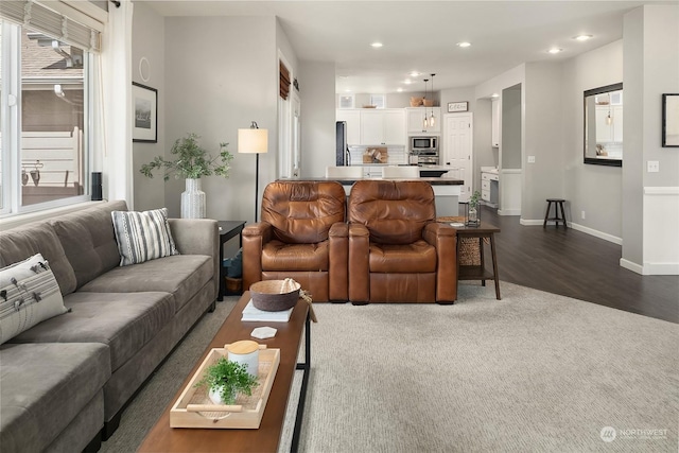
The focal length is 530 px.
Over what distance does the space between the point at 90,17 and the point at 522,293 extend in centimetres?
423

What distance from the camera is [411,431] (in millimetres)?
2297

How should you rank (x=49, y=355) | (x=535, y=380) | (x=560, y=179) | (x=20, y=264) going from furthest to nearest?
(x=560, y=179) > (x=535, y=380) > (x=20, y=264) > (x=49, y=355)

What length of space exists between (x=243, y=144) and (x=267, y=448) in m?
3.94

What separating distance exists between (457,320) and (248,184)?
289 centimetres

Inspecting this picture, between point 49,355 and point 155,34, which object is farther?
point 155,34

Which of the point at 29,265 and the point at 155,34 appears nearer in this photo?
the point at 29,265

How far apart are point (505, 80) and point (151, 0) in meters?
6.93

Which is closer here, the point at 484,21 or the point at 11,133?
the point at 11,133

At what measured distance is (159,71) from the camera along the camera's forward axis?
5.52 m

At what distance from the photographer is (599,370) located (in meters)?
2.97

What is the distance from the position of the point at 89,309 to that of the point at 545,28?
5.96 metres

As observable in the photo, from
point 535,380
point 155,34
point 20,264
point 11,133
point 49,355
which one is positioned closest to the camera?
point 49,355

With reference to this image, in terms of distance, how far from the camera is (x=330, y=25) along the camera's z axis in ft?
20.3

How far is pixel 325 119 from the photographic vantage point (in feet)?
29.5

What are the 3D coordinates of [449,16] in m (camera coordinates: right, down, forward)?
(1.20, -2.30, 5.75)

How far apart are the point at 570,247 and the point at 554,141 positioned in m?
2.66

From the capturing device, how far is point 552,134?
348 inches

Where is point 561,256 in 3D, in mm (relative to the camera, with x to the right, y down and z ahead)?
(2672, 357, 6328)

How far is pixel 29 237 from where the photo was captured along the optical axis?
107 inches

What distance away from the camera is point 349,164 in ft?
40.3

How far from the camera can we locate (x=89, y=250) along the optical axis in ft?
10.7

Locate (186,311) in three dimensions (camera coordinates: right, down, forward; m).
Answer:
(-0.97, 0.54, 3.32)
